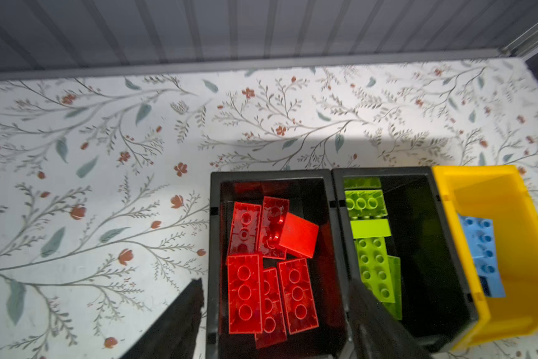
Operator: Measured only along the gripper's pointing direction, how far away from the fingertips is the green bin near (379, 172)?
Robot: 135 millimetres
Operator: Measured only along the gripper's pointing direction, how far away from the fingertips is the red bin near (266, 174)?
Robot: 118 millimetres
Operator: The red bin near (266, 174) sideways from the fingers: how far?
Robot: left 7 millimetres
